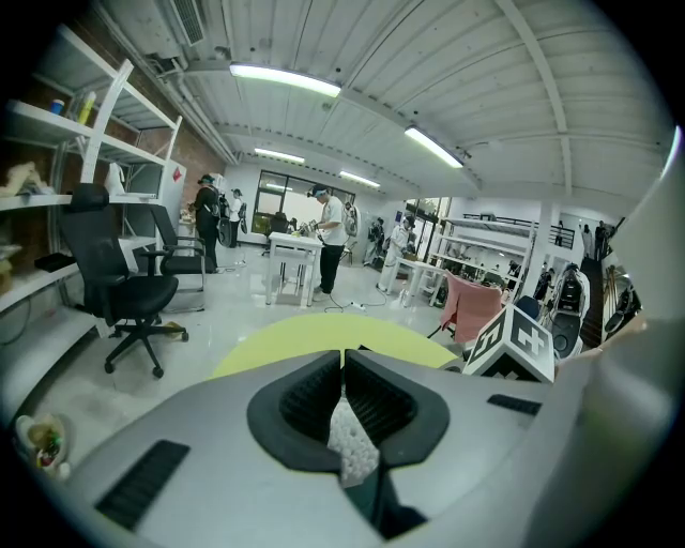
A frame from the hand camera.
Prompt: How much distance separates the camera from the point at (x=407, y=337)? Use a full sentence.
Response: The depth of the point at (x=407, y=337) is 49.7 centimetres.

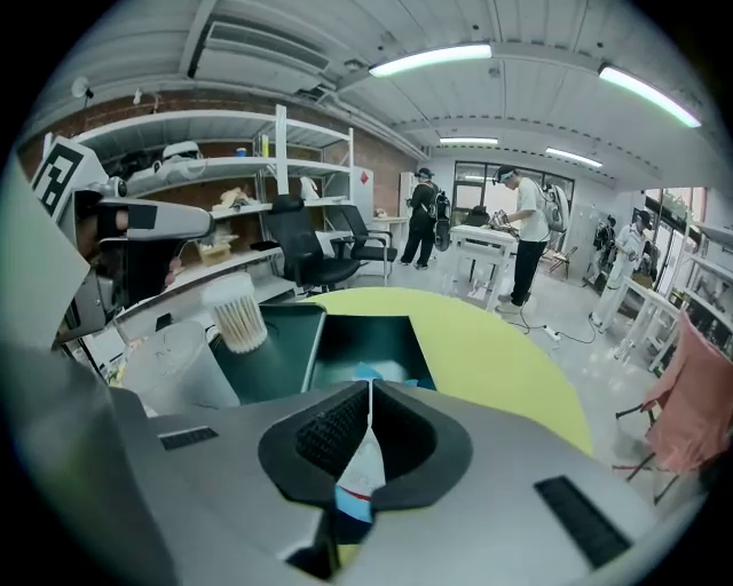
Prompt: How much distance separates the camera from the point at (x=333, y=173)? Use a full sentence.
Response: The depth of the point at (x=333, y=173) is 217.9 centimetres.

